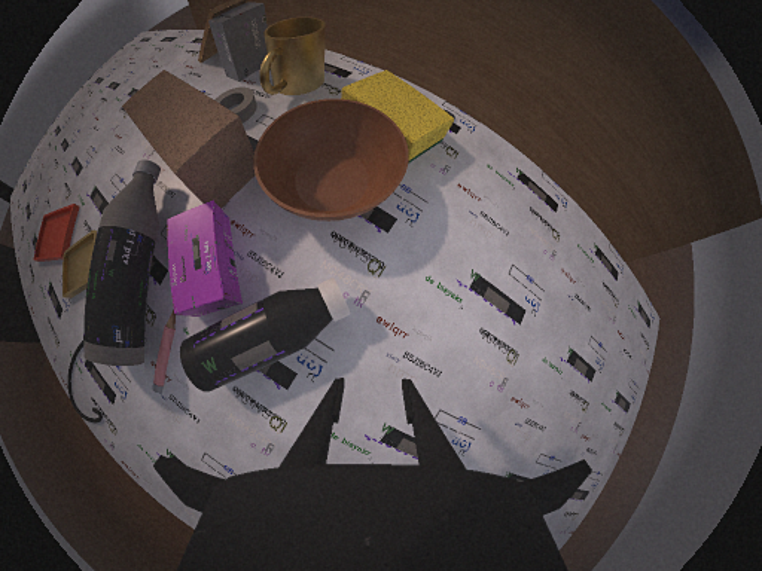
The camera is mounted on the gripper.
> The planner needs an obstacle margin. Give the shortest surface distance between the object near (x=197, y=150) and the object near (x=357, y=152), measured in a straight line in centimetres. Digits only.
1.0
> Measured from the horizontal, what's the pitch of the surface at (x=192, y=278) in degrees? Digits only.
0
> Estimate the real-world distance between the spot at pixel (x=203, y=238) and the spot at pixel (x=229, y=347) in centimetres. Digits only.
8.6
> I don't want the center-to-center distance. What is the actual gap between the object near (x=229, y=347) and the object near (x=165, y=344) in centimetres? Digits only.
3.0
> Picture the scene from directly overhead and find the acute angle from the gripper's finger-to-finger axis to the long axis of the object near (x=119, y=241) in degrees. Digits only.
89
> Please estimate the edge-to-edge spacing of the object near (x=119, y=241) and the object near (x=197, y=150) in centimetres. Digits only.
0.9
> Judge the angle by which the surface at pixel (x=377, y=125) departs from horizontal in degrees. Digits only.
71
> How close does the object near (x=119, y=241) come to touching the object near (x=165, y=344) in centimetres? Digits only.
1.3
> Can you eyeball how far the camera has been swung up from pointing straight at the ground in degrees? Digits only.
13
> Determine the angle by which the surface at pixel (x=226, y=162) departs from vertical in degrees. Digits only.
0
